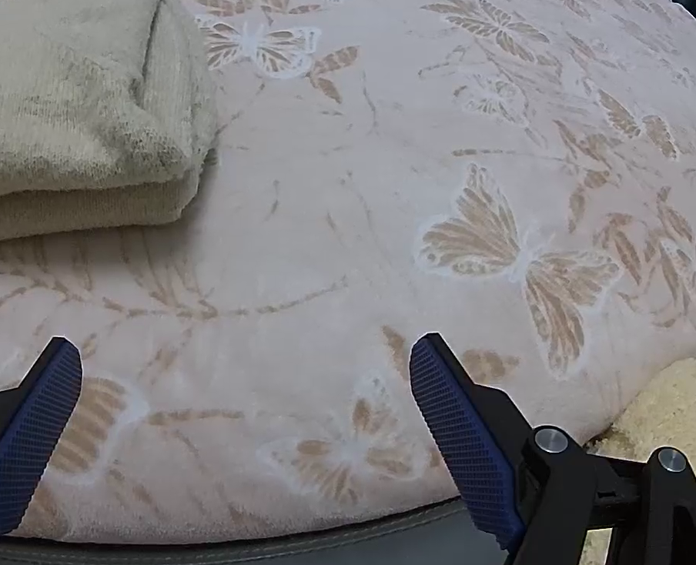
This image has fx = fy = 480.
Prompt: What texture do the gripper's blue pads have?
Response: The blue pads are covered in fine raised ridges.

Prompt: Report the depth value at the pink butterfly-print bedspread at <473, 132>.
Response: 32.2 cm

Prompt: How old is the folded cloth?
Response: Can't tell from the photo.

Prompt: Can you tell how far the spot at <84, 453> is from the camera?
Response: 17.1 cm

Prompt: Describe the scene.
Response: A gripper with two dark fingers is held over a pale pink cover printed with tan butterflies and leaves. A folded beige-green cloth lies at the upper left, and a fluffy cream material shows at the lower right. A grey edge is visible below the cover.

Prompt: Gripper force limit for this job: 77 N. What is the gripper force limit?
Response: 77 N.

